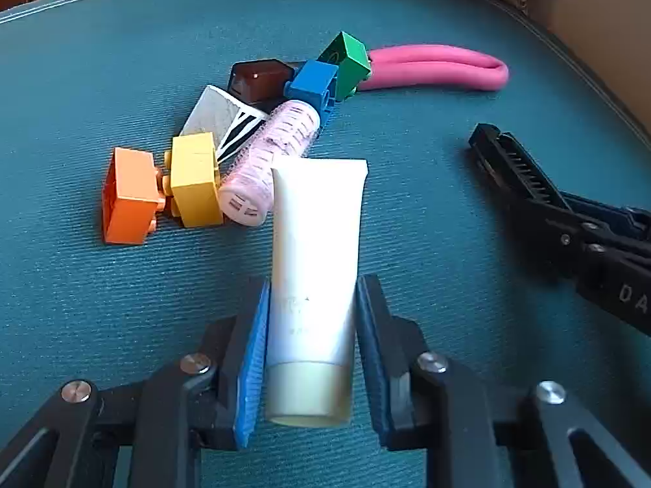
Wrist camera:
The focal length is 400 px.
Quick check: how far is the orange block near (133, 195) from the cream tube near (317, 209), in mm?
83 millimetres
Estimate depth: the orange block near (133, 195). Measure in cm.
15.3 centimetres
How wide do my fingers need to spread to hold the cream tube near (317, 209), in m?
0.023 metres
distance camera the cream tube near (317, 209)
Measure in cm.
11.7 centimetres
